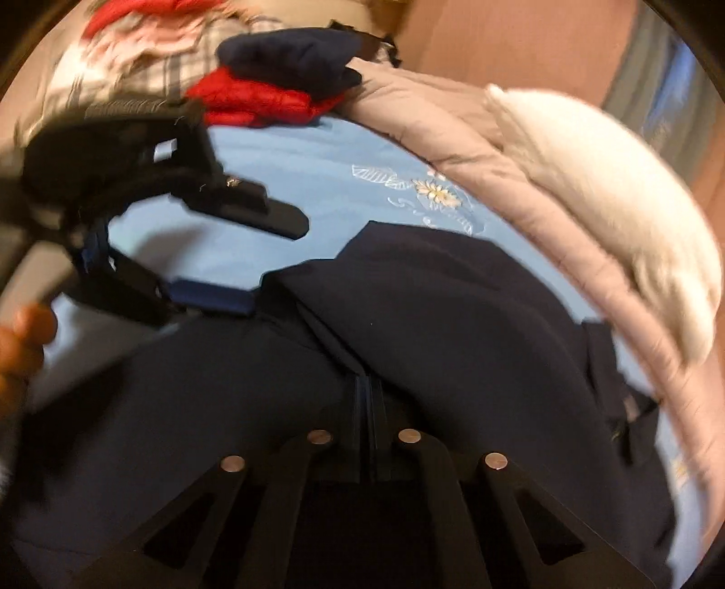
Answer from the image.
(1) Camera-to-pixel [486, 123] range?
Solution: The z-distance from the camera to pixel [486, 123] is 357 mm.
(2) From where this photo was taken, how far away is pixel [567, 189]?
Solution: The depth at pixel [567, 189] is 273 mm.
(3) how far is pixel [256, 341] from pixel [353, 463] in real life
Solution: The distance separating pixel [353, 463] and pixel [256, 341] is roughly 87 mm.
